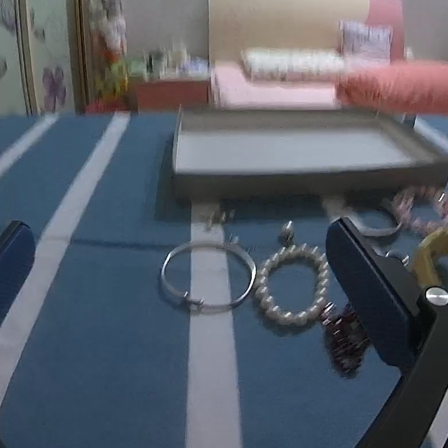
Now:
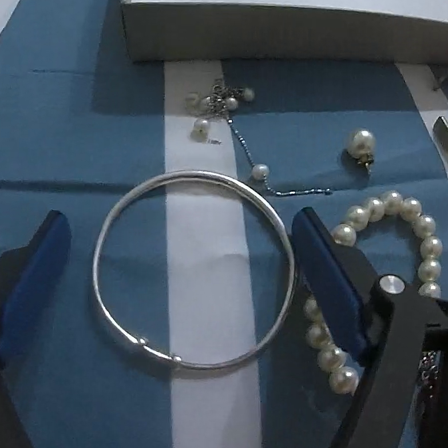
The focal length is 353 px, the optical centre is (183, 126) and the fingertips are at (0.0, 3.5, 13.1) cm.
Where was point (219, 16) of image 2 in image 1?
[223, 181]
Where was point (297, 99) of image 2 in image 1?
[259, 215]
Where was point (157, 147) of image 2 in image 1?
[187, 233]
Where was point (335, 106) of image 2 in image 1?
[282, 216]
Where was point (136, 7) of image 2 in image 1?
[178, 172]
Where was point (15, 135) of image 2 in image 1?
[114, 226]
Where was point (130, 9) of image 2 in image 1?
[175, 172]
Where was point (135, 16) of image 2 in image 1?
[179, 179]
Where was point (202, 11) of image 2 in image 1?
[215, 178]
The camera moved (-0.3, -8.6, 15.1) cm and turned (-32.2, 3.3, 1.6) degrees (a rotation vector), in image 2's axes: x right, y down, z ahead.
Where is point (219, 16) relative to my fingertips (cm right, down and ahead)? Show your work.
Match in image 1: (223, 181)
Lens distortion: too large to triangulate
Depth by eye ≈ 14.8 cm
Right of the camera ≈ 1.6 cm
Down from the camera ≈ -4.8 cm
From the fingertips = (right, down, depth) − fingertips = (1.6, -4.8, 14.8) − (0.0, 3.5, 13.1) = (1.6, -8.3, 1.7) cm
If I closed now, would that point be between the fingertips? no
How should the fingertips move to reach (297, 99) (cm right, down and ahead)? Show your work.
Match in image 1: (259, 215)
Lens distortion: too large to triangulate
Depth by eye ≈ 15.7 cm
Right of the camera ≈ 5.3 cm
Down from the camera ≈ -1.2 cm
From the fingertips = (right, down, depth) − fingertips = (5.3, -1.2, 15.7) − (0.0, 3.5, 13.1) = (5.3, -4.7, 2.6) cm
If I closed now, would that point be between the fingertips? no
